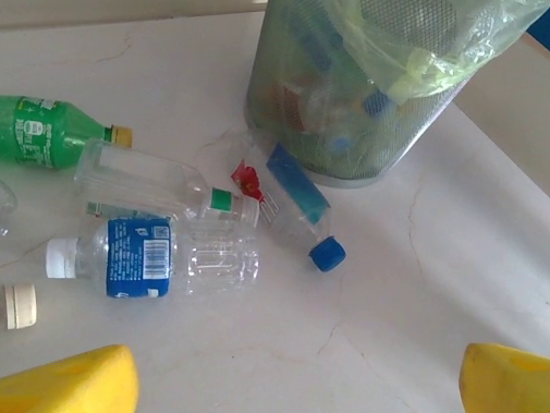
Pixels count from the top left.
Q1. Report the point-to-point distance between the blue-labelled bottle at (144, 258) and the spot at (352, 275).
A1. Approximately 21.7 centimetres.

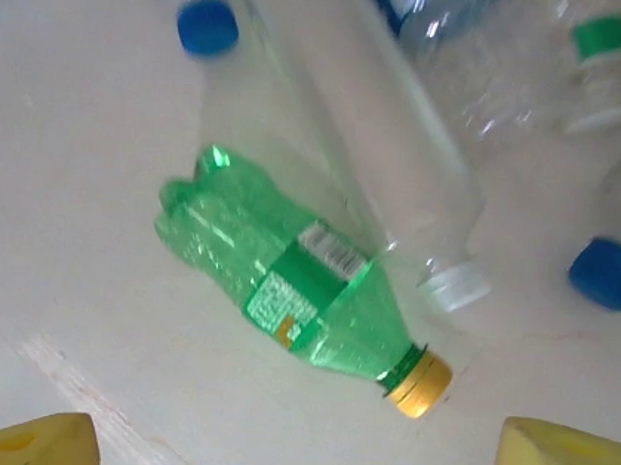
Q2. Report the point-to-point distance between the green bottle at (294, 280) and the spot at (483, 224).
A2. Approximately 11.7 centimetres.

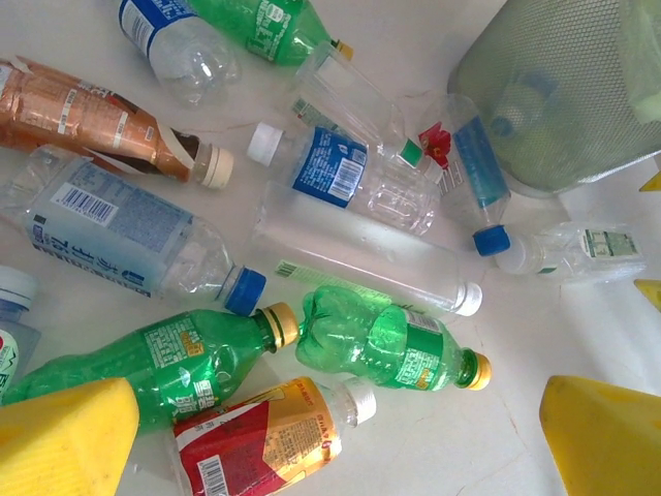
Q3. Report the point-to-point distance between the red-and-orange-labelled bottle at (258, 439) and the crumpled green bottle at (388, 346).
A3. Approximately 10.5 centimetres.

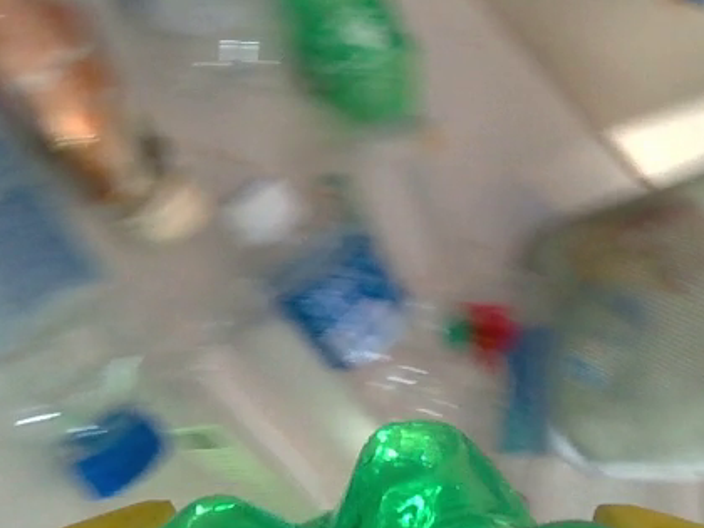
Q4. Report the point-to-point distance between the spot at (294, 413) and the spot at (74, 195).
A4. Approximately 13.4 centimetres.

